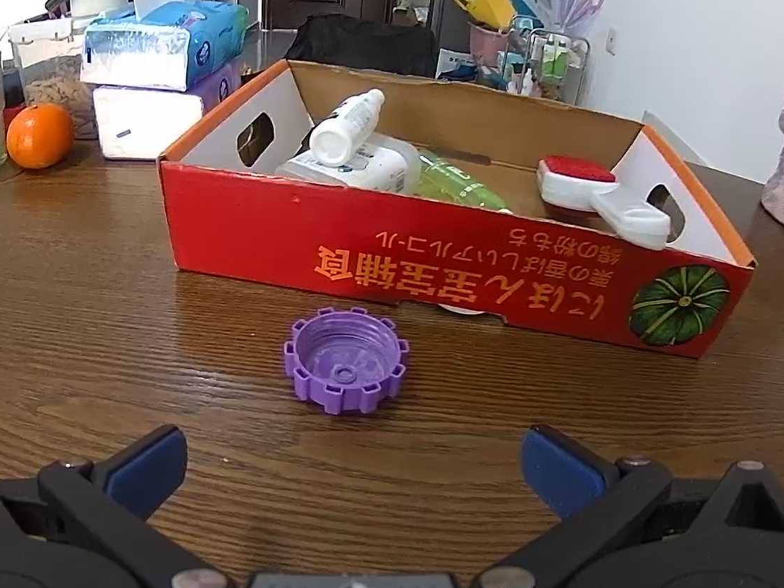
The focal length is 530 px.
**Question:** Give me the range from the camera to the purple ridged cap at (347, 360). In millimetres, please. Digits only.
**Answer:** 243

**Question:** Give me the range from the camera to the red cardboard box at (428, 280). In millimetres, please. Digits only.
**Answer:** 271

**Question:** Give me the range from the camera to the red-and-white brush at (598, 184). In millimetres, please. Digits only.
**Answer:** 308

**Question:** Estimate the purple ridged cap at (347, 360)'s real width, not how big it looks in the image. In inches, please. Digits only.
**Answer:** 2.1

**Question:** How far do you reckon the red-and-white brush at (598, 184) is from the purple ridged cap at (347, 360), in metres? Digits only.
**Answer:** 0.200

